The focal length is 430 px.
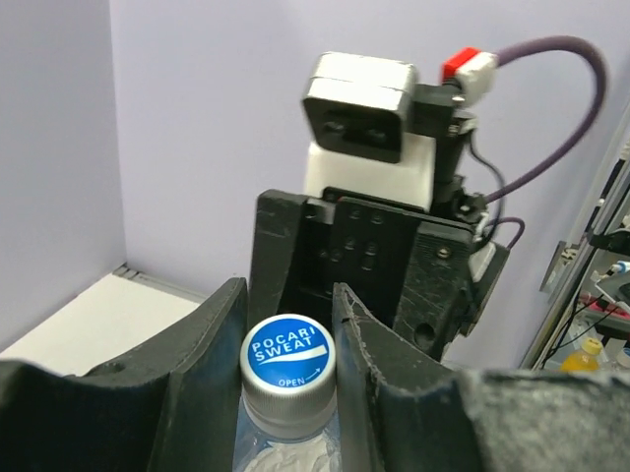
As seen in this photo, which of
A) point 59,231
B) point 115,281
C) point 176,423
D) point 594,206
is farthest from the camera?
point 115,281

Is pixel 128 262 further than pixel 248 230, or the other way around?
pixel 128 262

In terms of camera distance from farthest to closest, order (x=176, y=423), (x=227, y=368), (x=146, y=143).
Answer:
1. (x=146, y=143)
2. (x=227, y=368)
3. (x=176, y=423)

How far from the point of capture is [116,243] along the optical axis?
1.114 metres

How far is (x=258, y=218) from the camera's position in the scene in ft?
0.624

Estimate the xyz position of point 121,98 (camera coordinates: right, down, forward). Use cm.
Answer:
(-44.5, -31.5, 96.7)

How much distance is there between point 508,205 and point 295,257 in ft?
2.598

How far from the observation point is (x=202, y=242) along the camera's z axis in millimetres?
1076

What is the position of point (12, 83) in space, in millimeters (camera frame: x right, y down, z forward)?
(-517, -261, 710)

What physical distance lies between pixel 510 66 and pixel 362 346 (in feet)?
2.694

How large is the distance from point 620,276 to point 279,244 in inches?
26.50

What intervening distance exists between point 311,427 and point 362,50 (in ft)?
2.582

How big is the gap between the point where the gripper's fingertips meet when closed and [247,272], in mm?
942

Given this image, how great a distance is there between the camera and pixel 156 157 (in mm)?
1008

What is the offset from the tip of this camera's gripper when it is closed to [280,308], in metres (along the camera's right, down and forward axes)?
(-0.007, 0.013, 0.037)

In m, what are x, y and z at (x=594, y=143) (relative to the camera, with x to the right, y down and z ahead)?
(0.504, -0.168, 0.775)

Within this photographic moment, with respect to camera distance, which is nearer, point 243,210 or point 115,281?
point 243,210

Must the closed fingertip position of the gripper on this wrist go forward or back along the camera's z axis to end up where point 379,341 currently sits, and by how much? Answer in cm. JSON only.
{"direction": "back", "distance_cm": 5.8}

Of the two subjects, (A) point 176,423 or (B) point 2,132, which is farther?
(B) point 2,132

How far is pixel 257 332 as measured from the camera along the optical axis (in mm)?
129

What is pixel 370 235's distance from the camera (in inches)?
7.46

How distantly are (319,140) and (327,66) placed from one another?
0.034 metres

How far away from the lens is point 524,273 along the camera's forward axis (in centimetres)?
91.8

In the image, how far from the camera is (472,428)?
3.3 centimetres

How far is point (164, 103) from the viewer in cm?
94.1

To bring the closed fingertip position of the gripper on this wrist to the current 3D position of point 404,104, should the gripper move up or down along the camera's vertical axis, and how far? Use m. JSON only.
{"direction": "up", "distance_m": 0.068}

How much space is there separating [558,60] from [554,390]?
34.49 inches
